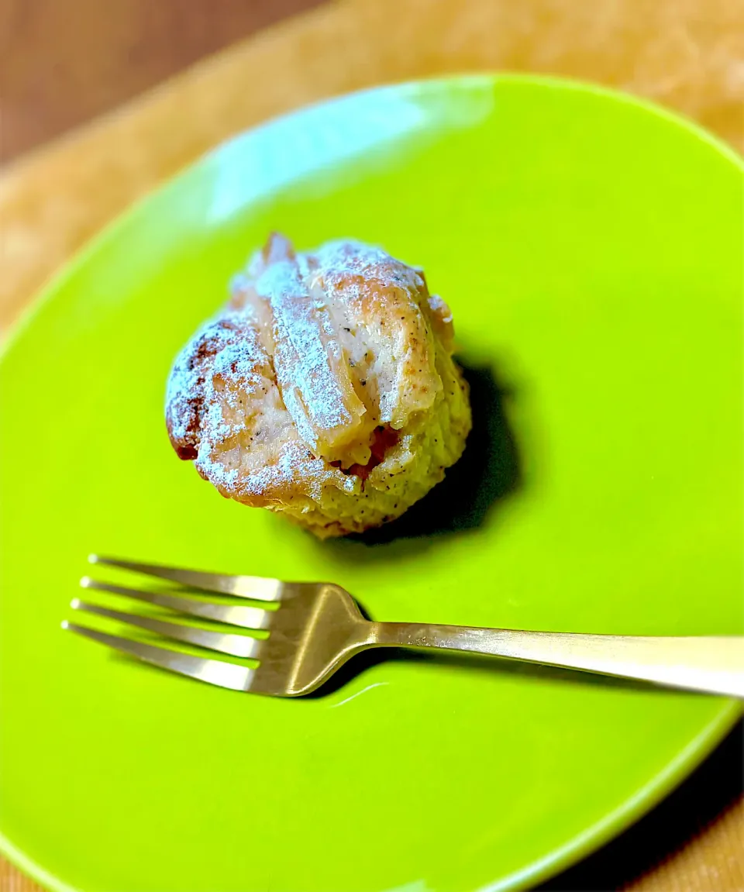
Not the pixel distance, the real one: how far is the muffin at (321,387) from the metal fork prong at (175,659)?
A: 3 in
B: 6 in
A
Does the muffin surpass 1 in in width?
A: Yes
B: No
A
